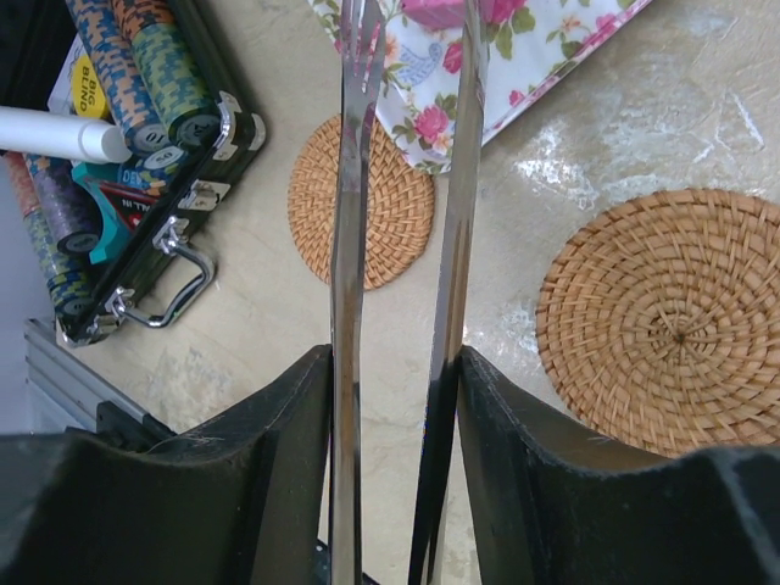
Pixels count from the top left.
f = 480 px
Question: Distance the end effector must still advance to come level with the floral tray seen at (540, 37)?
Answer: about 12.8 cm

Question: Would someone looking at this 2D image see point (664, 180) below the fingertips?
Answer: no

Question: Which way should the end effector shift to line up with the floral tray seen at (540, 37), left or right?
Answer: right

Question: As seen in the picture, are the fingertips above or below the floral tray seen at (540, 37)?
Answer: below

